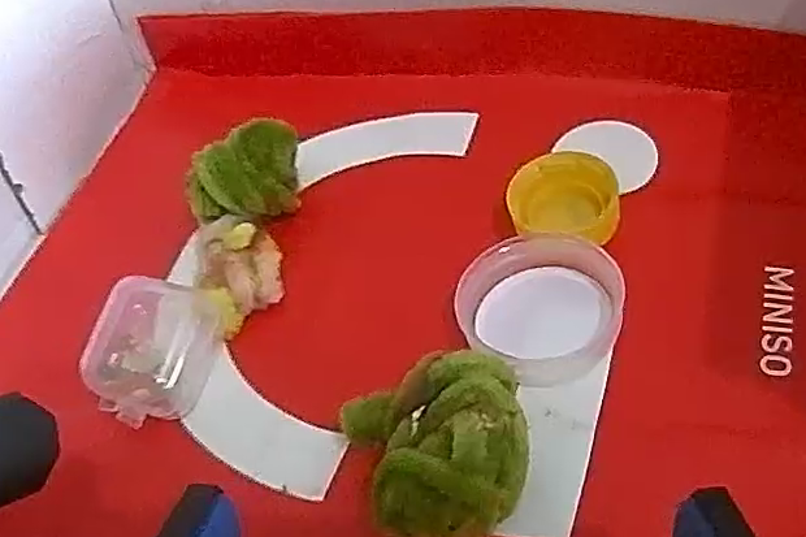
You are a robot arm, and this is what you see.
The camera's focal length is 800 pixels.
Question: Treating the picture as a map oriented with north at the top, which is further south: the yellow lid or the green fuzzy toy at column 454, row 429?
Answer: the green fuzzy toy

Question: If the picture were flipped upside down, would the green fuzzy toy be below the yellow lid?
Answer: no

